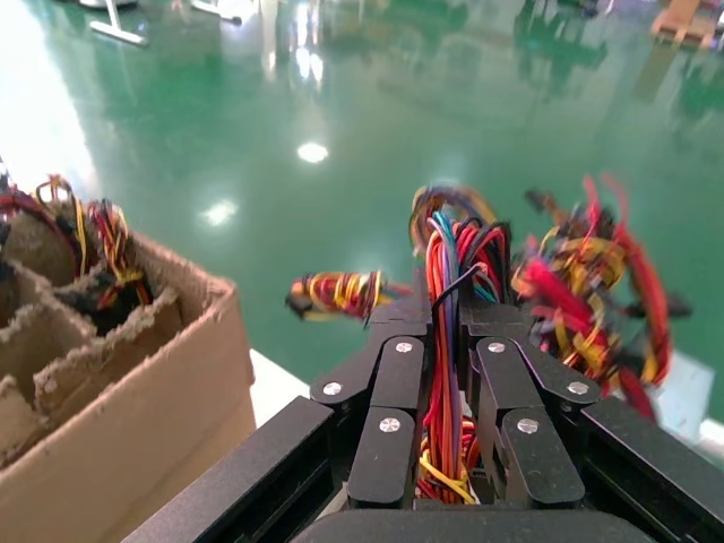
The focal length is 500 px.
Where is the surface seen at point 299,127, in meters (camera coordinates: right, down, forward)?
(-0.338, -0.791, 2.755)

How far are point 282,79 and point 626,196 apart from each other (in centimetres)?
219.3

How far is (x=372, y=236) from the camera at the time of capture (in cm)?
204.4

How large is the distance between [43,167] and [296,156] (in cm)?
110.8

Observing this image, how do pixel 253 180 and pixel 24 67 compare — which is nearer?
pixel 253 180

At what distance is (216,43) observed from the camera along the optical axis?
144.11 inches

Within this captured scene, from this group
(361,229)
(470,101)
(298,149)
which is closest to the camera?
(361,229)

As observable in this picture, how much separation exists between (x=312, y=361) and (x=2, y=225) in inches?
43.75

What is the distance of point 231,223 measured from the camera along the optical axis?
207.5cm

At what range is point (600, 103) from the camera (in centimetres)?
326.7

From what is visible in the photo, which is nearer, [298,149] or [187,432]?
[187,432]

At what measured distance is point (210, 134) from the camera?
2.640 m

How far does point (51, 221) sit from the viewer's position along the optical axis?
1.793 ft

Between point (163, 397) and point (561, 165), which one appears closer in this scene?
point (163, 397)

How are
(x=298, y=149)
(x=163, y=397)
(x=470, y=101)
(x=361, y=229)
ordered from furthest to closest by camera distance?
(x=470, y=101) → (x=298, y=149) → (x=361, y=229) → (x=163, y=397)

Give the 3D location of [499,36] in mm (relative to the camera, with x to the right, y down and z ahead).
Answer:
(1204, -2058, 4231)

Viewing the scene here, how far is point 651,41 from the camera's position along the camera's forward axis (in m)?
4.482

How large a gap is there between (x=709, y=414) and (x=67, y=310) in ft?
5.632

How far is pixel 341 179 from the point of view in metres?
2.375

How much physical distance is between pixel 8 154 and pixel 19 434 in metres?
2.466

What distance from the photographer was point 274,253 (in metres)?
1.946

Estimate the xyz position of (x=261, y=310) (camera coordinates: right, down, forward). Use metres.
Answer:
(-0.336, 0.133, 1.717)

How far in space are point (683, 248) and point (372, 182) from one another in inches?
57.14
